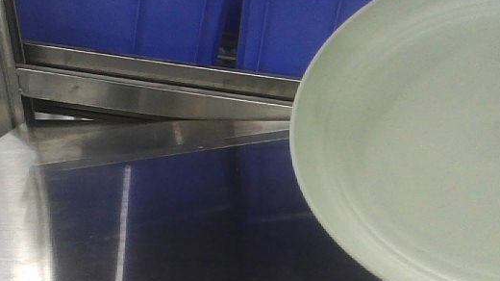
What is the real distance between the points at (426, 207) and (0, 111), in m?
0.600
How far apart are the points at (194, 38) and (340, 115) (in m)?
0.514
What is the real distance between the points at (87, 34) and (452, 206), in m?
0.649
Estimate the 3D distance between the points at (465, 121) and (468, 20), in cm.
8.0
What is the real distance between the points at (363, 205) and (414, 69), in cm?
10.2
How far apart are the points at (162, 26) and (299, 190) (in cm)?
57.4
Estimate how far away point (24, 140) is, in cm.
69.1
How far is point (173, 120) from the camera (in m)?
0.674
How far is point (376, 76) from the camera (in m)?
0.308
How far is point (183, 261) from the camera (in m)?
0.350
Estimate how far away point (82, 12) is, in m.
0.735
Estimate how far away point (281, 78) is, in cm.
71.6
